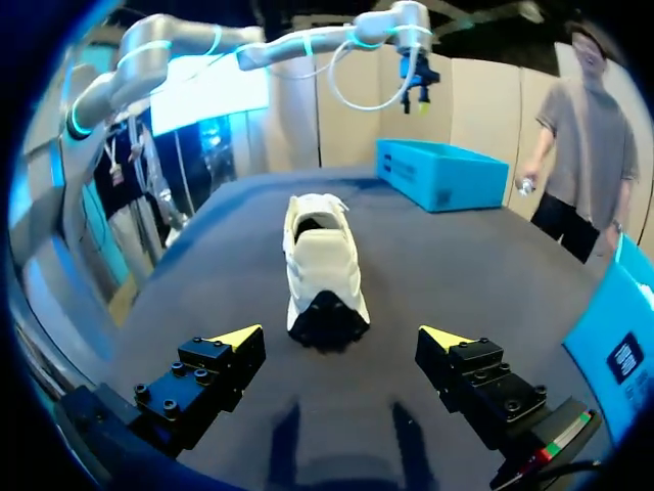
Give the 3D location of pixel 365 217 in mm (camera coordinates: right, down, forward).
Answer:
(53, -76, 472)

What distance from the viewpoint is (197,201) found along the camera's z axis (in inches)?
71.94

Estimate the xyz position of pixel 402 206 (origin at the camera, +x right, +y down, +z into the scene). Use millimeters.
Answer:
(154, -116, 522)

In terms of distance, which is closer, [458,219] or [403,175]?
[458,219]

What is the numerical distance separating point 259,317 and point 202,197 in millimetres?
2179

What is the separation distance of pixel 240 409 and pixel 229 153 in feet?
7.401

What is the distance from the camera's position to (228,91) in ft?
4.010

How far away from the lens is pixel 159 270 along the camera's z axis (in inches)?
12.90

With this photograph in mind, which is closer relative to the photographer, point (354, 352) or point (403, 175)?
point (354, 352)

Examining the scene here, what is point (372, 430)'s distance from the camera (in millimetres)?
135

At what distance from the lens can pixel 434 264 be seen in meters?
0.323

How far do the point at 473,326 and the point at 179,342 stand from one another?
373mm

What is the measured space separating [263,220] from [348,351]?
1.252ft

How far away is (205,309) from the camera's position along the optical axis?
0.254 meters

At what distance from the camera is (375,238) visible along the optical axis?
394 mm

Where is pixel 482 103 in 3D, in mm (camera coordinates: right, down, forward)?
(1416, -1481, 1417)

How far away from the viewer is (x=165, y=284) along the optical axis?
0.959ft

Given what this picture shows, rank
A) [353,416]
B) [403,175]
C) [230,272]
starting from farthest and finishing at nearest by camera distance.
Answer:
[403,175] → [230,272] → [353,416]

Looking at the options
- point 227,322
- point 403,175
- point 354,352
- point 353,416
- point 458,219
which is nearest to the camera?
point 353,416

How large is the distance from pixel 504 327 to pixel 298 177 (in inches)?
31.44

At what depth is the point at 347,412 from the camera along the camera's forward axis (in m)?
0.151

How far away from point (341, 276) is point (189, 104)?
194.4 cm

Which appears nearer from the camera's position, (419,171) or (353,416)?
(353,416)
